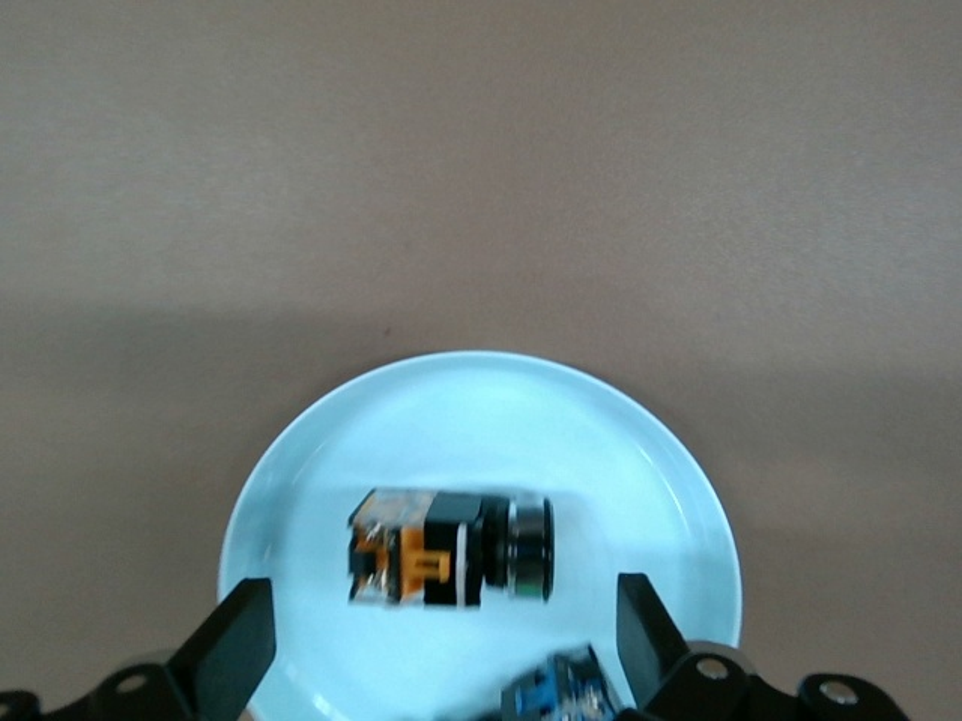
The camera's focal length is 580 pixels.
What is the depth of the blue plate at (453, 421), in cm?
20.6
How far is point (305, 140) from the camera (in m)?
0.208
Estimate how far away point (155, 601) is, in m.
0.234
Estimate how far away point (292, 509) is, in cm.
22.0
